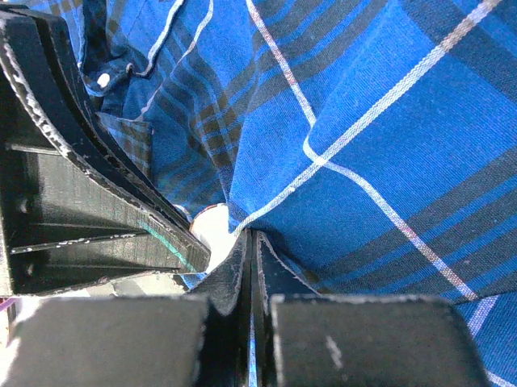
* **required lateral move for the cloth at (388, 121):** right
